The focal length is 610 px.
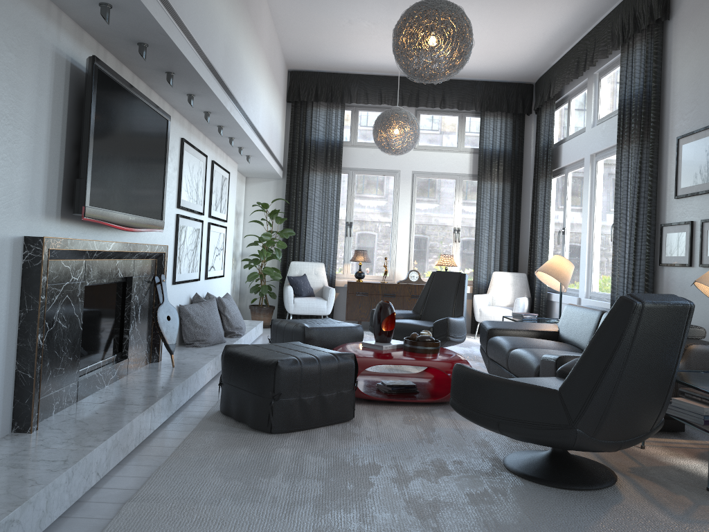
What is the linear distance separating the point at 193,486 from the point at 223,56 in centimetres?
279

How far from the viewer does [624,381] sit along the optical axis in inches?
90.1

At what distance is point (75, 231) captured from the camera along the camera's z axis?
285cm

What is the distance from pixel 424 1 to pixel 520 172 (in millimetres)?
4690

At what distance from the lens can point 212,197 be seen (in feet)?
18.5

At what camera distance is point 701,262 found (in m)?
4.22

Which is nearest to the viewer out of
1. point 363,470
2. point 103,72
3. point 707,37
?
point 363,470

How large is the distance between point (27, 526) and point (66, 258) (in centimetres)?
122

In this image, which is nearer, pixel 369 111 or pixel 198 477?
pixel 198 477

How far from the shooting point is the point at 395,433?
10.4ft

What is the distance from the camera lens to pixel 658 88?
4.86m

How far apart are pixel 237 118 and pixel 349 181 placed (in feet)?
11.5

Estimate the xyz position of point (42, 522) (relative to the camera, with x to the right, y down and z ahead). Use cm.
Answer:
(-95, 85, 186)

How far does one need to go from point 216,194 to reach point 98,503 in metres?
3.91

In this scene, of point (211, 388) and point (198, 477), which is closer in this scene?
point (198, 477)

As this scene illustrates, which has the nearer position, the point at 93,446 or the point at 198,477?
the point at 93,446

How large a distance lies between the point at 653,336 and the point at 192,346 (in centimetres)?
341

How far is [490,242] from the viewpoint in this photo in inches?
312

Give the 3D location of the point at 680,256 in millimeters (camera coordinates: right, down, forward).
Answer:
(2385, 112, 4491)

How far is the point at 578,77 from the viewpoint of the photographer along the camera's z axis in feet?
22.2

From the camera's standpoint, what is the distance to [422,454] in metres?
2.84

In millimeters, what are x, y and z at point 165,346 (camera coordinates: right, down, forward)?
(-1185, 657, 3855)

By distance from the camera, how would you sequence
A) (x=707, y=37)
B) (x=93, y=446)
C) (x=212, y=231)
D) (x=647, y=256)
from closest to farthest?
1. (x=93, y=446)
2. (x=707, y=37)
3. (x=647, y=256)
4. (x=212, y=231)
